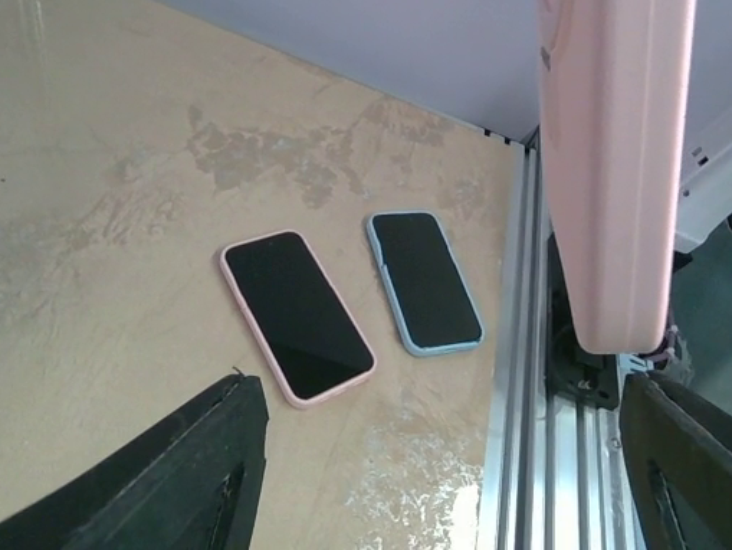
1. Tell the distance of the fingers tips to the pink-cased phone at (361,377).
roughly 35.5 cm
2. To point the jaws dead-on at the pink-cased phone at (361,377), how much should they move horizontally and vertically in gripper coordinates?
left by 6.0 cm, down by 23.3 cm
